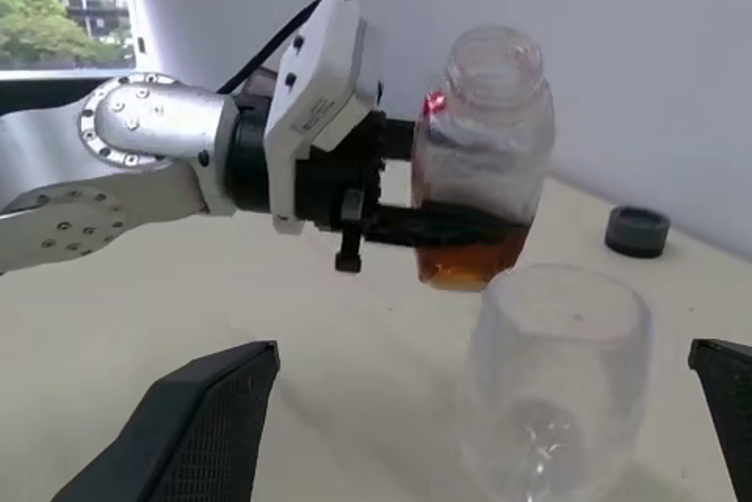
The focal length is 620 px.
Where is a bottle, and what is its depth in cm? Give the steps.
Location: (477, 160)
Edges: (476, 290), (489, 25)
Apparent size = √((489 − 476)² + (290 − 25)²) = 265 px
True size ≈ 12.1 cm
Depth = focal length × true size ÷ apparent size = 620 × 12.1 ÷ 265 = 28.3 cm
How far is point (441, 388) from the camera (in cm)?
42.3
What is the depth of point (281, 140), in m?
0.25
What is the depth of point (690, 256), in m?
0.65
